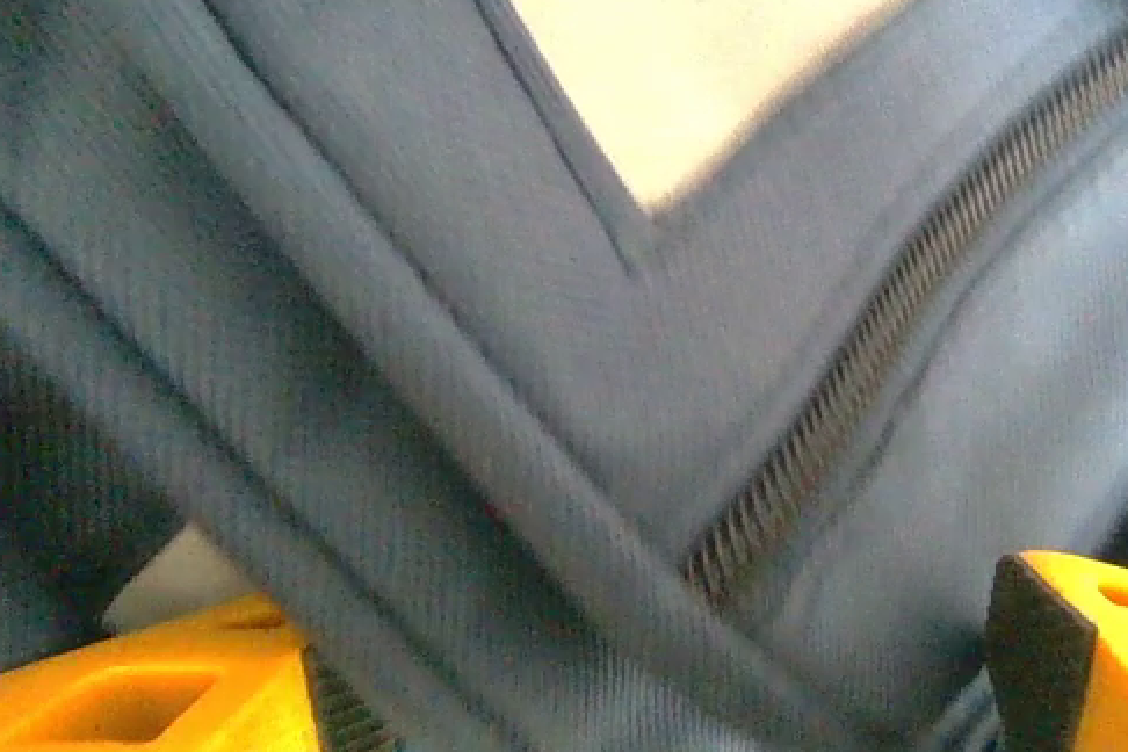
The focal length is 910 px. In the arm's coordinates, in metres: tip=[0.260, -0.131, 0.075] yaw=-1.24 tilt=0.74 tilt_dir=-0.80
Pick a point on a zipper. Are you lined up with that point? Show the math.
Zipper: pixel (876, 381)
Spot straight below the gripper: (687, 600)
Offset right in the image ≈ 0.025 m
Offset up in the image ≈ 0.020 m
Image right, in the arm's axes = (cos(yaw), sin(yaw)) = (cos(-1.24), sin(-1.24)) = (0.325, -0.946)
Image up, in the arm's axes = (-sin(yaw), cos(yaw)) = (0.946, 0.325)
Move = offset right × image right + offset up × image up = 0.025 × (0.325, -0.946) + 0.020 × (0.946, 0.325) = (0.027, -0.017) m
Target = tip + move = (0.260, -0.131) + (0.027, -0.017) = (0.287, -0.148) m
Length of the move = √(0.027² + (-0.017)²) = 0.032 m
Lined up (within 0.02 m)? 0.032 ≥ 0.02, so no
